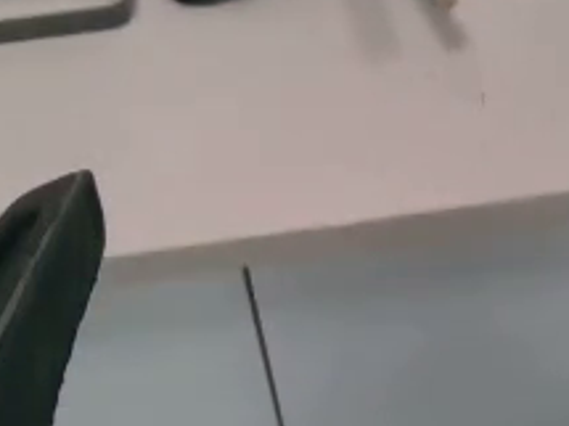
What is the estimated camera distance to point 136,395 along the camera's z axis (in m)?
0.397

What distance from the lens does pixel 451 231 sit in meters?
0.316

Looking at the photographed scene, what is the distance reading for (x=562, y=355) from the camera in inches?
16.84

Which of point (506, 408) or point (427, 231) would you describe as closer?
point (427, 231)

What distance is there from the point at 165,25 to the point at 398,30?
4.09 inches

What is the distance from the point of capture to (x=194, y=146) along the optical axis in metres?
0.341

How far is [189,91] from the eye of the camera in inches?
14.29

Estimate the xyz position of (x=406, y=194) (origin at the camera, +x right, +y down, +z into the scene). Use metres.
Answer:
(0.045, -0.007, 0.315)

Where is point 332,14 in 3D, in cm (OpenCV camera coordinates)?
(2.2, -9.0, 39.3)

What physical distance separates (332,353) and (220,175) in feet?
0.355

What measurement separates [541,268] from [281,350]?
0.118 metres

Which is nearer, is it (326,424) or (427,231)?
(427,231)

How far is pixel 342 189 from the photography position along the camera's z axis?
12.57 inches

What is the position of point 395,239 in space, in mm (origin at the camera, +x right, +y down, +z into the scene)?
(41, 10, 314)

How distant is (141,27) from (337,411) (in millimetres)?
209

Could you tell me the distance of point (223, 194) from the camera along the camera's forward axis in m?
0.322

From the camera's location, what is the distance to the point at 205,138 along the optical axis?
344 mm

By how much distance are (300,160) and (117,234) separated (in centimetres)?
7.3

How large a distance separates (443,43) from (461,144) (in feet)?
0.210

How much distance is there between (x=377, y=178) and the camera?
1.058ft
